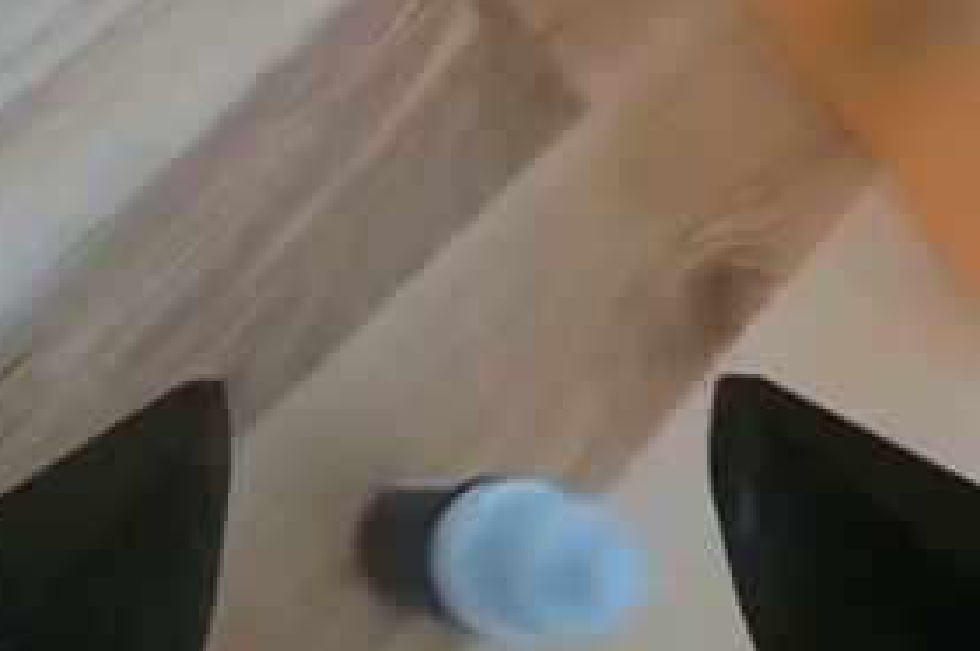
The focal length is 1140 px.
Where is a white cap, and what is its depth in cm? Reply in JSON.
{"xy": [533, 561], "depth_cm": 12.0}
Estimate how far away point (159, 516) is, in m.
0.083
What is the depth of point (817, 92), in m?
0.197
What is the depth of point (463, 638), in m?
0.156
